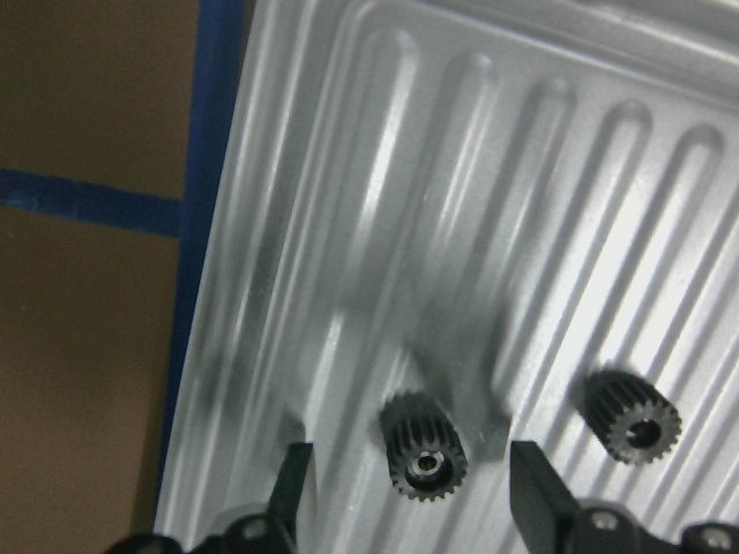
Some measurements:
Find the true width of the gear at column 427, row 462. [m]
My estimate is 0.020 m.
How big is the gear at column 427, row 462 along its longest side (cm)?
Estimated 2.9 cm.
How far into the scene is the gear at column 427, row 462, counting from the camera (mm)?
150 mm.
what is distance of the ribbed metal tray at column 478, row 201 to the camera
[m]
That's 0.135 m.
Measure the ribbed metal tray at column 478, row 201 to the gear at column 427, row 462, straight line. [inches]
That's roughly 2.9 in.
